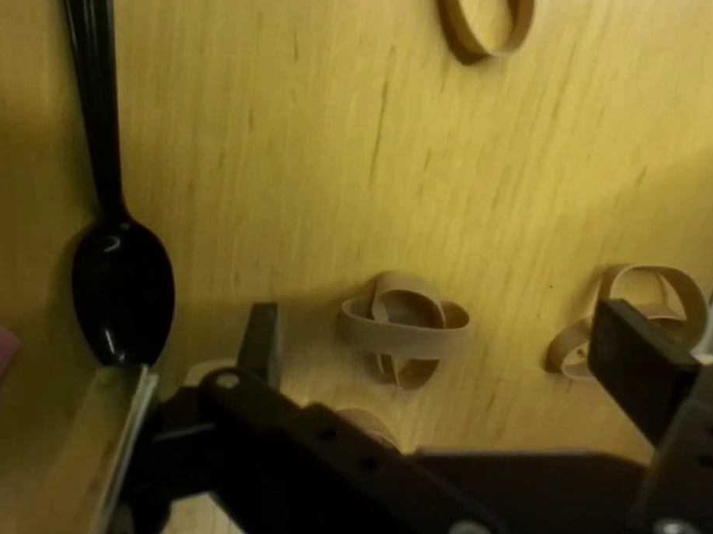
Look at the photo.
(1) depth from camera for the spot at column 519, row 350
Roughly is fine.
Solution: The spot at column 519, row 350 sits about 25 cm away.
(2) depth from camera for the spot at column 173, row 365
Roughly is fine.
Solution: The spot at column 173, row 365 sits about 23 cm away.
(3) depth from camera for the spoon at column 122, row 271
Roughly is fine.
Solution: The spoon at column 122, row 271 sits about 20 cm away.
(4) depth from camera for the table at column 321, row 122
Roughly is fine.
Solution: The table at column 321, row 122 sits about 20 cm away.
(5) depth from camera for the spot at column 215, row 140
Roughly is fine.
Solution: The spot at column 215, row 140 sits about 20 cm away.
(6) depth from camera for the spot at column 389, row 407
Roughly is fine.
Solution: The spot at column 389, row 407 sits about 25 cm away.
